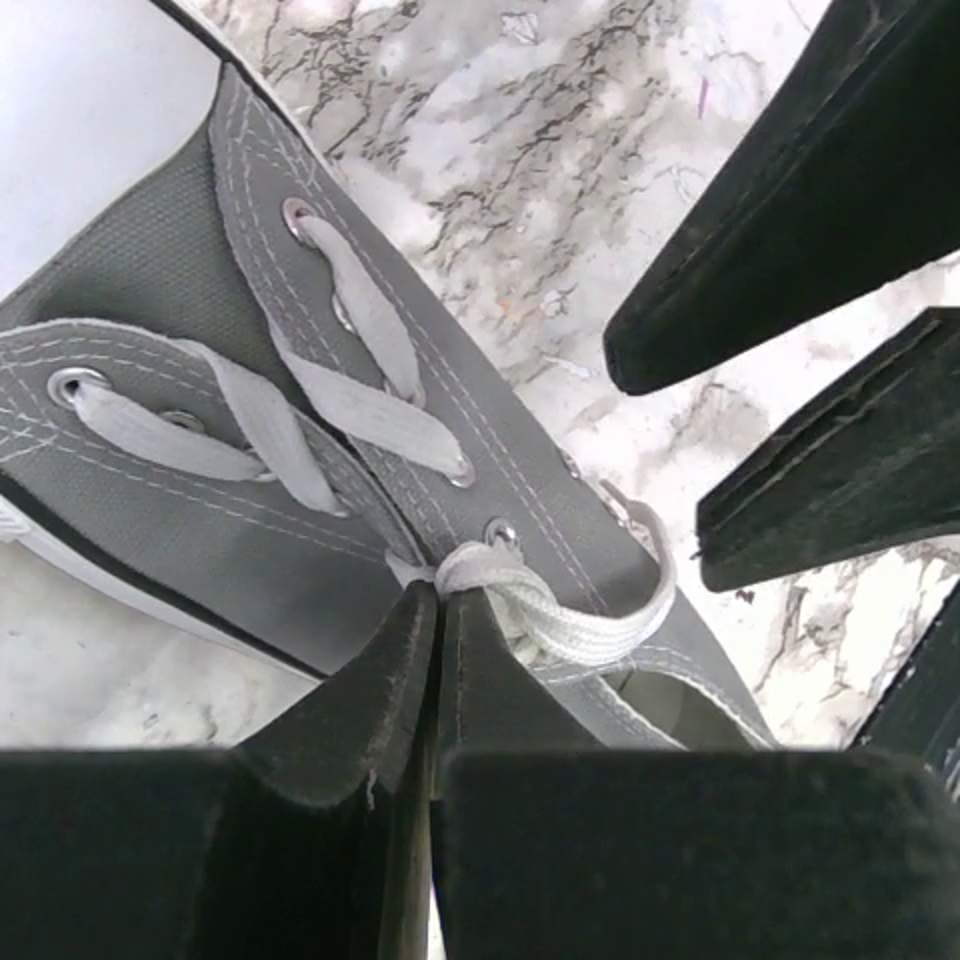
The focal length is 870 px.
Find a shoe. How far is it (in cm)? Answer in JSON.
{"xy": [95, 295], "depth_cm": 12.9}
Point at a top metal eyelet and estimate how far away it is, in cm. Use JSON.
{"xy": [71, 379], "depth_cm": 13.1}
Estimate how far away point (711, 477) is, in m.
0.272
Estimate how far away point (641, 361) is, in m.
0.112
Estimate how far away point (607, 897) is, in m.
0.030
